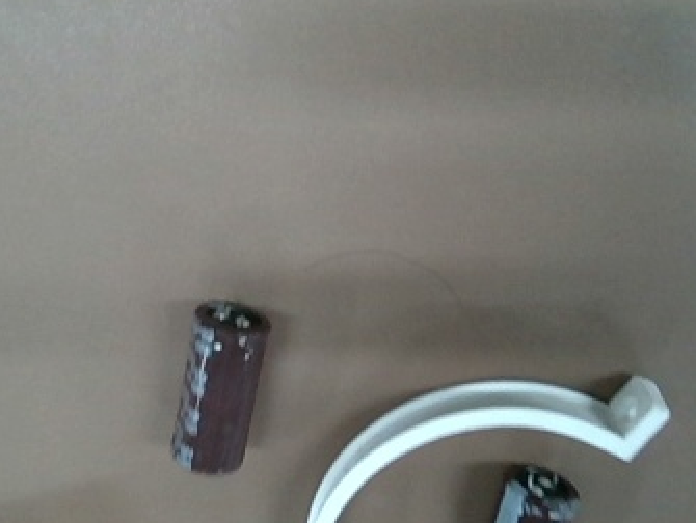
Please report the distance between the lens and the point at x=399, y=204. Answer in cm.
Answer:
The depth is 30.6 cm.
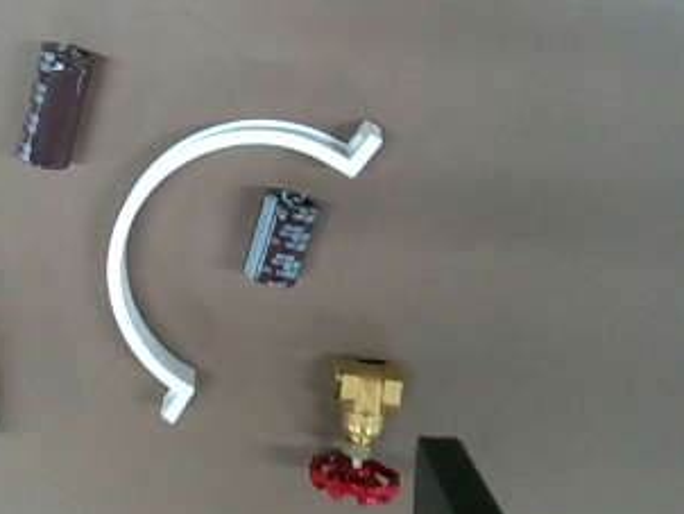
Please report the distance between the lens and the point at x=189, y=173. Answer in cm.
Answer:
The depth is 47.1 cm.
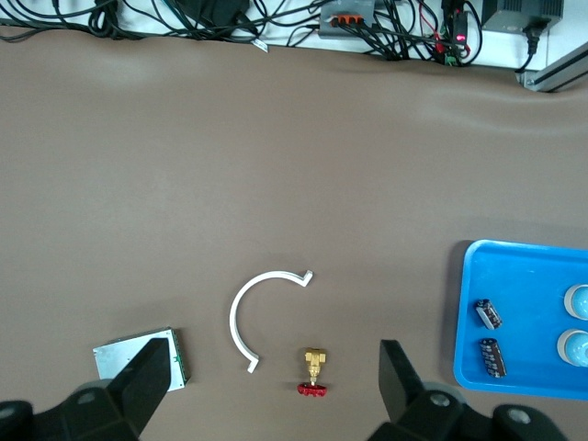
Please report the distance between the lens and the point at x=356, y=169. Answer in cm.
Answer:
The depth is 64.3 cm.
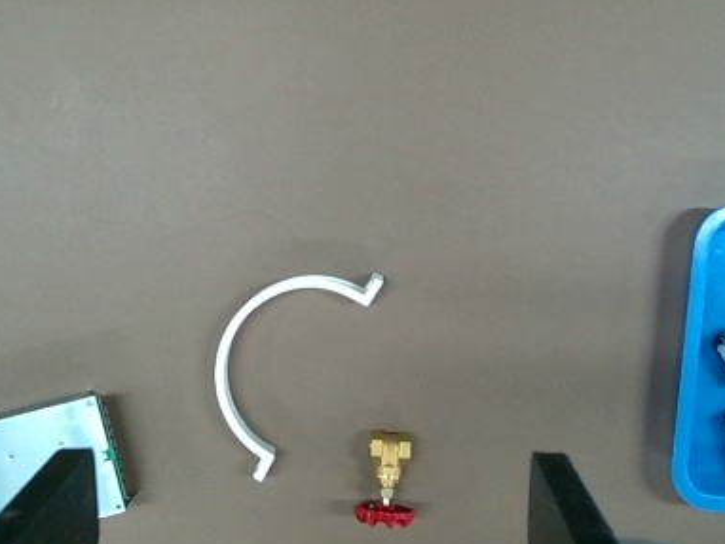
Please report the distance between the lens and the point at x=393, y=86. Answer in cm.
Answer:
The depth is 62.9 cm.
